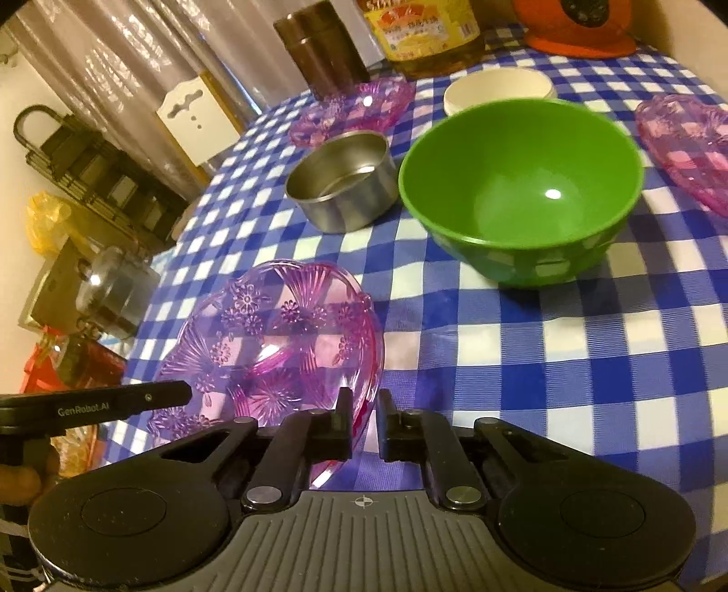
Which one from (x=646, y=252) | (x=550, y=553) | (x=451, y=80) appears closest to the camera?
(x=550, y=553)

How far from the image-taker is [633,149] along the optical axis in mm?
128

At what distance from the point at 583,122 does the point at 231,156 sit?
631 millimetres

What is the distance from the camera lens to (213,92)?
1.101m

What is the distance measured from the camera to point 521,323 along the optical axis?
198 mm

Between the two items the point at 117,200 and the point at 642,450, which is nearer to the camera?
the point at 642,450

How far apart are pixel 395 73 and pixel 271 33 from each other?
111.5 cm

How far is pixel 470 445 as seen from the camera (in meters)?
0.081

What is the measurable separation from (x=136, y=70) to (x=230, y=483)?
2.084 m

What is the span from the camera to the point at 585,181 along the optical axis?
7.24 inches

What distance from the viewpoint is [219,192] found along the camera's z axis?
1.689ft

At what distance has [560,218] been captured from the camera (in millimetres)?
203

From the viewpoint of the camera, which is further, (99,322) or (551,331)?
(99,322)

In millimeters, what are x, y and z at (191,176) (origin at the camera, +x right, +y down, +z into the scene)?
(-1114, -902, 1871)

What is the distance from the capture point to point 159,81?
1.236 metres

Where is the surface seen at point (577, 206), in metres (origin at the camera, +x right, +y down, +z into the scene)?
(0.149, -0.076, 0.195)

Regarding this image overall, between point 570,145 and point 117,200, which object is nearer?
point 570,145

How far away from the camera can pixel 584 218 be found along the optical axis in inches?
7.42

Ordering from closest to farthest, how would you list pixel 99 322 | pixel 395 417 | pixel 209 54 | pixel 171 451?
pixel 171 451 → pixel 395 417 → pixel 99 322 → pixel 209 54

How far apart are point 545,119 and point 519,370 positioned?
0.176 metres

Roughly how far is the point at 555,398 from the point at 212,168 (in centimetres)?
191.3

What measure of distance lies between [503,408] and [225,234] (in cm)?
39.6

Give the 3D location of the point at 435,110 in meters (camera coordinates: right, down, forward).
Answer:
(0.093, -0.263, 0.374)
